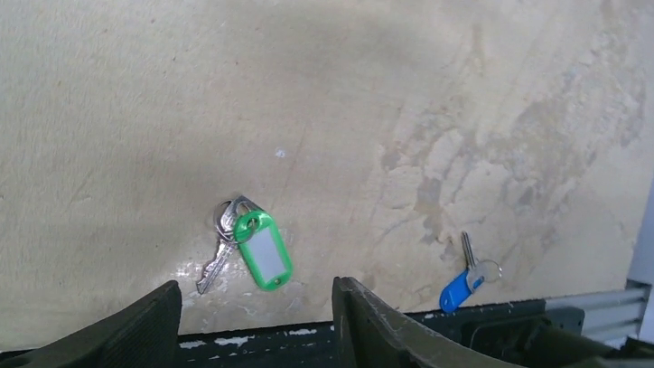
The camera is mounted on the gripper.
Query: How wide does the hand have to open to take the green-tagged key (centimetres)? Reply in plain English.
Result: The real-world width of the green-tagged key is close to 2.2 cm.
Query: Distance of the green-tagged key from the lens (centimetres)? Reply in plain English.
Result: The green-tagged key has a depth from the camera of 19.8 cm.
